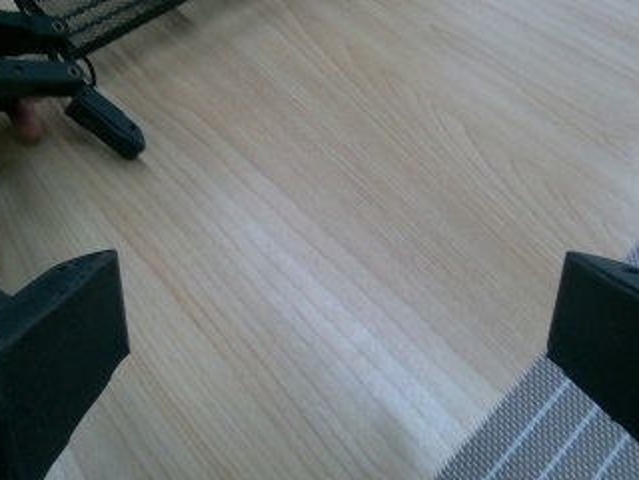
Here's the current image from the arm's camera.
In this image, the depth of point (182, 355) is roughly 18.1 cm.
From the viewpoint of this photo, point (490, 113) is 25.0 cm away.
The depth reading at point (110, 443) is 16.3 cm.
